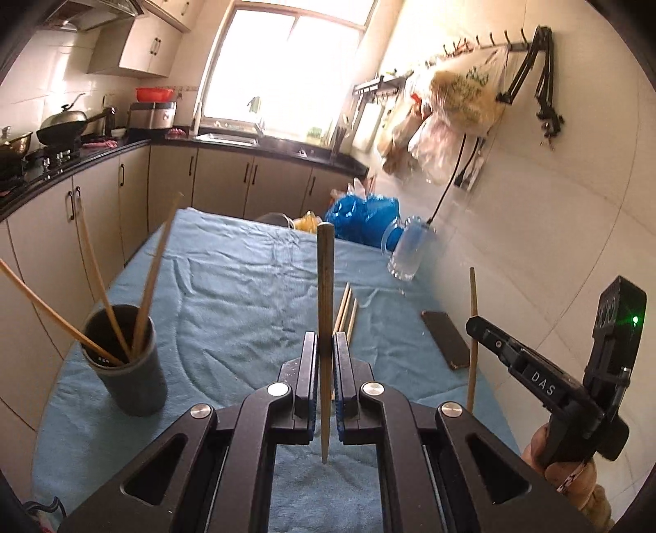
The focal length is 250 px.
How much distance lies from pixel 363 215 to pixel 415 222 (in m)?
0.32

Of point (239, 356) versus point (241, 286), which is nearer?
point (239, 356)

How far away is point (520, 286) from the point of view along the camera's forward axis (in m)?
0.47

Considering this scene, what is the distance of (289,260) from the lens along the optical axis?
1.819 ft

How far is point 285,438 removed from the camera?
6.6 centimetres

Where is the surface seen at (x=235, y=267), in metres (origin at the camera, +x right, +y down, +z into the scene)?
(-0.176, -0.012, 0.472)

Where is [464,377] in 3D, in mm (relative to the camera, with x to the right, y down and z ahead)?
(267, 198, 401)

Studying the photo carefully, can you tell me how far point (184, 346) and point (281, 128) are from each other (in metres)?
2.00

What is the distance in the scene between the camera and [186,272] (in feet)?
1.35

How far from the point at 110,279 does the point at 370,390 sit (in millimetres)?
1597

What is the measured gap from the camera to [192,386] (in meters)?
0.25

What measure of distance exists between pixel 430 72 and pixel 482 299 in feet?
2.21

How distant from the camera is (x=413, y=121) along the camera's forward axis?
88.4cm

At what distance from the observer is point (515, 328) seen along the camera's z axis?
461 millimetres

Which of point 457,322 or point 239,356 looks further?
point 457,322

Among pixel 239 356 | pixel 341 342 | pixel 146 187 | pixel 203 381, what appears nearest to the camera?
pixel 341 342

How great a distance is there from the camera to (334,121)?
1.78 m
